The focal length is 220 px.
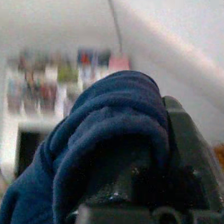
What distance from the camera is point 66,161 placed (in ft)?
0.205

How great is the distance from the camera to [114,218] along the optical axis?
6.2cm

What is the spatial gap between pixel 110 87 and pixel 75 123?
0.060 ft

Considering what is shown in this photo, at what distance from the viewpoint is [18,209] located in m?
0.099

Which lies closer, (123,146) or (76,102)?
(123,146)

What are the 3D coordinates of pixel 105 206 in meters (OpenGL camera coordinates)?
(-0.002, -0.027, -0.066)

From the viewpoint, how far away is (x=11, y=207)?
10.0cm

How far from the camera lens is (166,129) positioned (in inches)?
2.61

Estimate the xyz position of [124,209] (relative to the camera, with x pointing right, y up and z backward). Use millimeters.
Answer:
(4, -28, -65)

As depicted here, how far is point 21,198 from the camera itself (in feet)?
0.322

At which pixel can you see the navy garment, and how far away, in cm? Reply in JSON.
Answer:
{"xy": [104, 116], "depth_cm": 6.6}

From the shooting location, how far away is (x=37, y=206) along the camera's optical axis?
0.094 m

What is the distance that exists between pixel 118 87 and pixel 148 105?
0.053 ft

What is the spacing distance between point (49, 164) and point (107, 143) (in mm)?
36

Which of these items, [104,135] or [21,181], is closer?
[104,135]

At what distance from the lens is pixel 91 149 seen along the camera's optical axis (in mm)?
61
